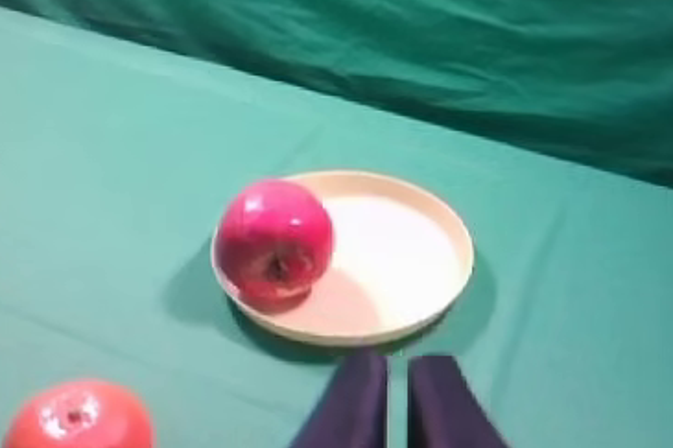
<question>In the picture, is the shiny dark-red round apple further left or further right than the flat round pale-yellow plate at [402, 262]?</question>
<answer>left</answer>
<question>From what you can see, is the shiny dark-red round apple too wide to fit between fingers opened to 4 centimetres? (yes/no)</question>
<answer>Yes</answer>
